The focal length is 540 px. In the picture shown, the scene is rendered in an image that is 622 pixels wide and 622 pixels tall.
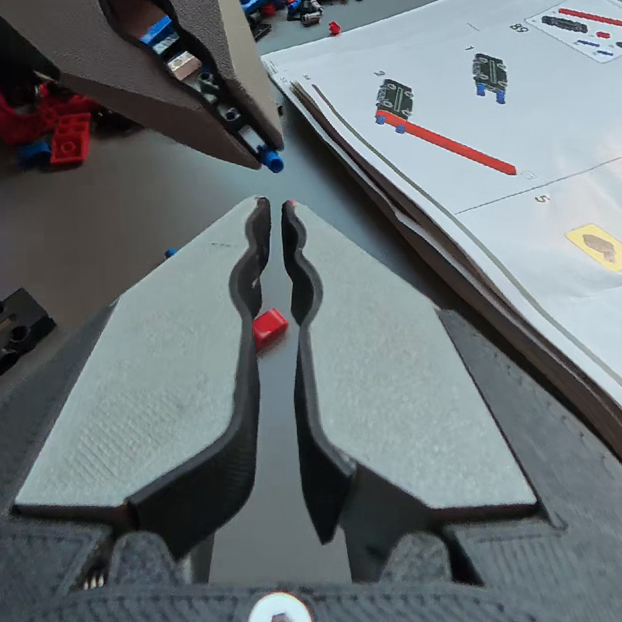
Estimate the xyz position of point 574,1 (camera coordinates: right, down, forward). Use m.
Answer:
(0.148, -0.177, 0.300)

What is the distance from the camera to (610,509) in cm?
7.0

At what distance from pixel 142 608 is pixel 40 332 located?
6.67 inches

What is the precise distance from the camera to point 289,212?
0.414 feet

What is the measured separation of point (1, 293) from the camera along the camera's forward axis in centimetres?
21.1

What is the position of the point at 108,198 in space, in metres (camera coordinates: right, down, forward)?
(-0.094, -0.052, 0.236)

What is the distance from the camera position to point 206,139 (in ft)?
0.518

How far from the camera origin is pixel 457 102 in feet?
0.819

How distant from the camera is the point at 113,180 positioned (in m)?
0.242

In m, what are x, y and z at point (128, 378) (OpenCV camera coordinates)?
(-0.028, 0.010, 0.081)

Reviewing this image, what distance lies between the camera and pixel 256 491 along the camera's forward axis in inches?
6.85

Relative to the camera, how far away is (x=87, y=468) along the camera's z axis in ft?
0.227

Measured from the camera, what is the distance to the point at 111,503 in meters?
0.065
